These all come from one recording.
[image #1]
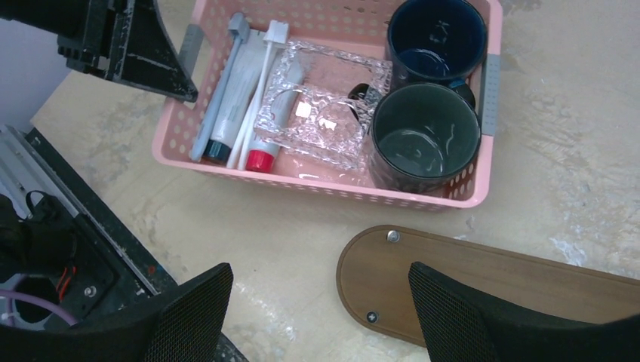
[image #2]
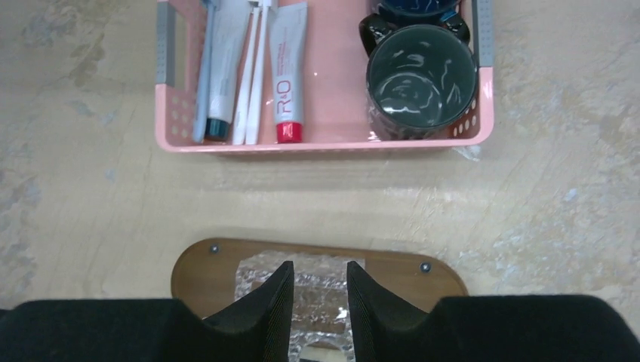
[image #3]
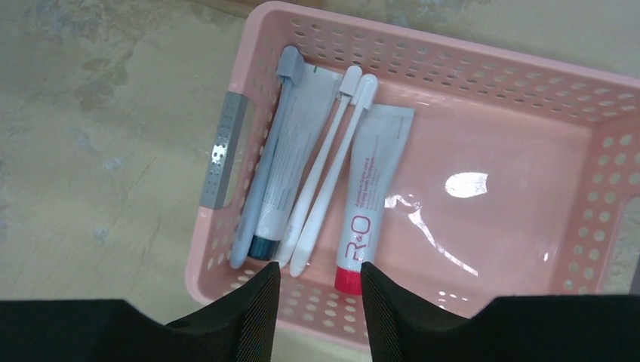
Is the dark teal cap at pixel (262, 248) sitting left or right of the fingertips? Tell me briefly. My answer: left.
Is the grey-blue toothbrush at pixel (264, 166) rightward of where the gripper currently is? Nope.
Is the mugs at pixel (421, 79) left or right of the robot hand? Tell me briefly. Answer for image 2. Looks like right.
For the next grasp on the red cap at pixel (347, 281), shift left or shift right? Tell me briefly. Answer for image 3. Pretty sure it's right.
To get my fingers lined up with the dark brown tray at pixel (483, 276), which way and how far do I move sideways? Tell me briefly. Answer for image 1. Should be 5.7 in right.
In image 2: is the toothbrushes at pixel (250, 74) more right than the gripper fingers Nope.
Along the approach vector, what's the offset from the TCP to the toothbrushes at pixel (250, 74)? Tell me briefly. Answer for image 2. About 10.7 in, forward only.
